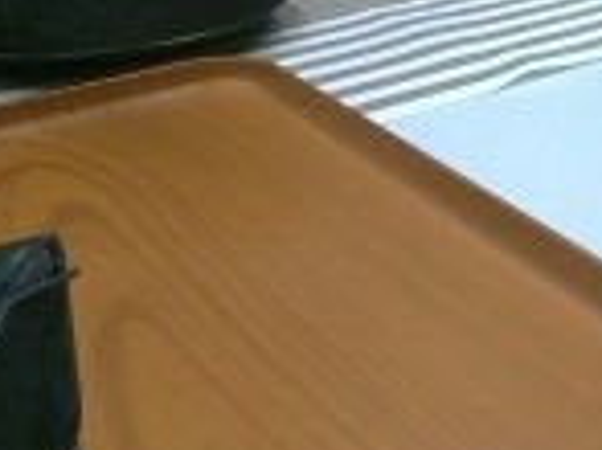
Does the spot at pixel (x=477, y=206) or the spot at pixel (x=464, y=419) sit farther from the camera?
the spot at pixel (x=477, y=206)

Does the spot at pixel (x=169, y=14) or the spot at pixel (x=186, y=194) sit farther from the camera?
the spot at pixel (x=169, y=14)

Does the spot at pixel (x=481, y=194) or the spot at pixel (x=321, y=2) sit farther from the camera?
the spot at pixel (x=321, y=2)

